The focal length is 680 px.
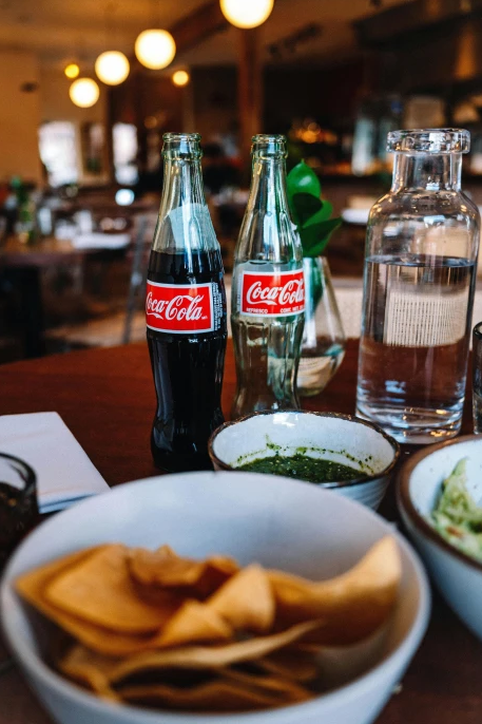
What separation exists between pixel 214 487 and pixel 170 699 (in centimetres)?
16

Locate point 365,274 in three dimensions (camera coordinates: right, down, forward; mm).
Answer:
(157, -110, 859)

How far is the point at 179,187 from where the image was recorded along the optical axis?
0.75 m

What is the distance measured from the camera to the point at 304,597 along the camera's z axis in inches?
14.9

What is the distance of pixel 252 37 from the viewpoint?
6747 mm

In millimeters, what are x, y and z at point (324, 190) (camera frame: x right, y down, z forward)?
(870, -1791, 7068)

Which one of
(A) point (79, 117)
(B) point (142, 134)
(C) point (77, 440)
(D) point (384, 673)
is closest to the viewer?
(D) point (384, 673)

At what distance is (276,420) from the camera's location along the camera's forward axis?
65 centimetres

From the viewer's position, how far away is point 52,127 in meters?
14.2

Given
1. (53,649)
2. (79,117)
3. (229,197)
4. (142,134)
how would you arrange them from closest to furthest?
(53,649), (229,197), (142,134), (79,117)

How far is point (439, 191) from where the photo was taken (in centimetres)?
82

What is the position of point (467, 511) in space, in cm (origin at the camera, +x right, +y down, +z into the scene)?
(17, 11, 51)

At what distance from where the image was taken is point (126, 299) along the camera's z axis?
359cm

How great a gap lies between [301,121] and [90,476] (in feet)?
41.4

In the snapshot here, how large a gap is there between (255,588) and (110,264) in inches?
157

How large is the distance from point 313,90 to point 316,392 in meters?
12.3

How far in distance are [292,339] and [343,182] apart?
687 cm

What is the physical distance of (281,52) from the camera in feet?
33.2

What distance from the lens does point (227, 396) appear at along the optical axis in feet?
3.14

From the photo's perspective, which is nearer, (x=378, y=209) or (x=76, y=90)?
(x=378, y=209)

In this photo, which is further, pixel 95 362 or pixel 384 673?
pixel 95 362

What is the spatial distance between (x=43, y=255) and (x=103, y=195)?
6.12 meters

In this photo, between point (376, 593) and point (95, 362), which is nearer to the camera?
point (376, 593)
